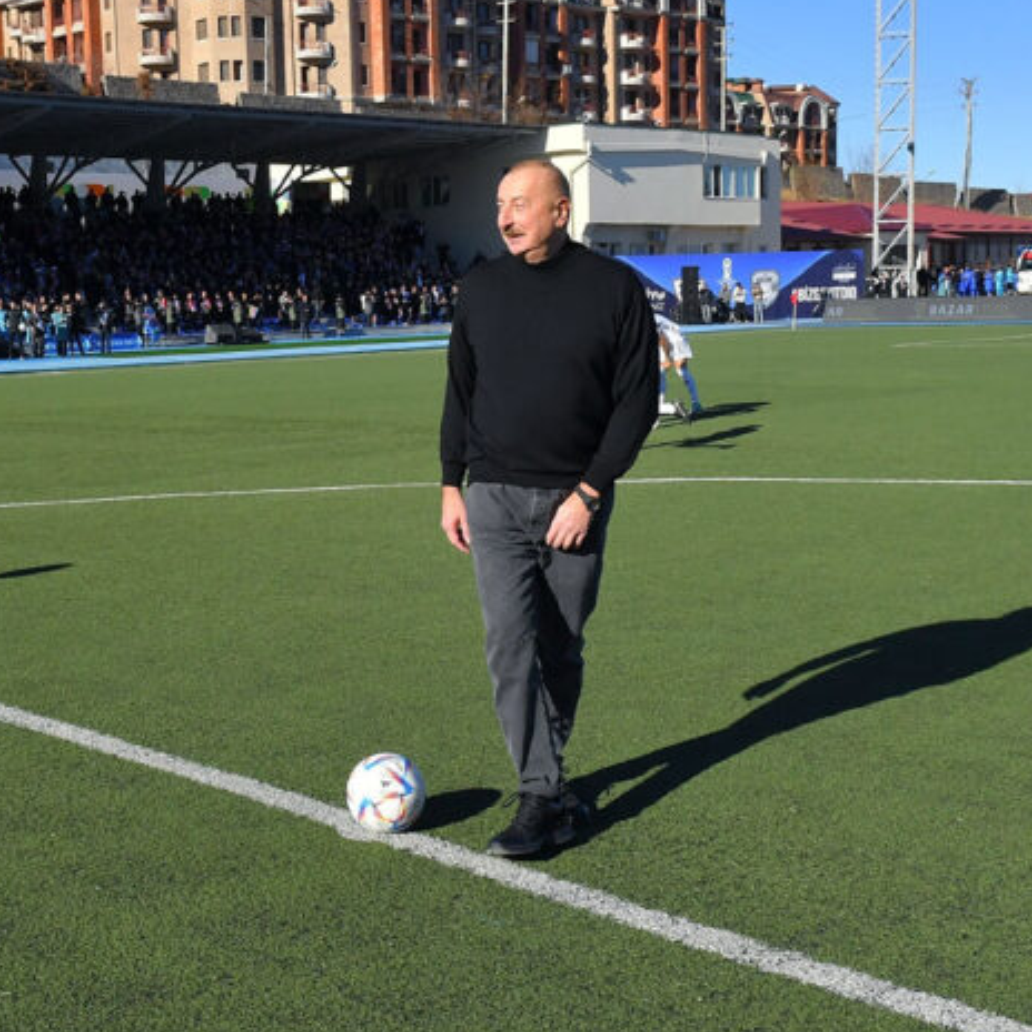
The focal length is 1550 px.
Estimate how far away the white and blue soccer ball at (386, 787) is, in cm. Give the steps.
Edges: (386, 751), (386, 832)
Physical size ~ 25.1 cm
Apparent size = 832 - 751 = 81 px
Depth = focal length * physical size / apparent size = 1550 * 25.1 / 81 = 480.3 cm
